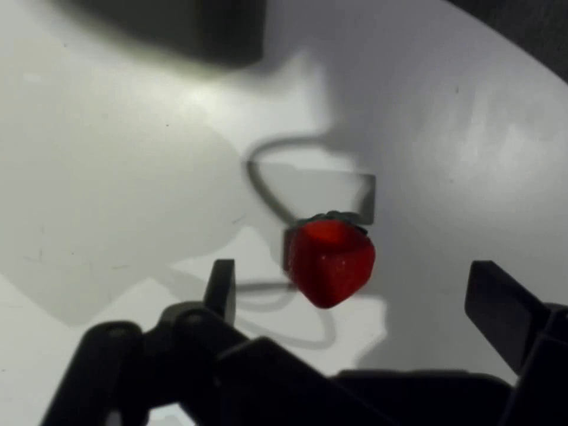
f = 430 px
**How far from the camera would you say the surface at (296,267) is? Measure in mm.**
Roughly 236 mm from the viewpoint.

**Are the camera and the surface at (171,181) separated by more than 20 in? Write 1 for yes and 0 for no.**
0

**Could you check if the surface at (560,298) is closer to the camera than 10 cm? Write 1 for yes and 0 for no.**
0

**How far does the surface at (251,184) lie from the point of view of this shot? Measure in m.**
I'd estimate 0.254 m.

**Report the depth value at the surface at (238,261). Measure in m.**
Estimated at 0.268 m.

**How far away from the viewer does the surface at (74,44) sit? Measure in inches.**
Looks like 9.4 in.

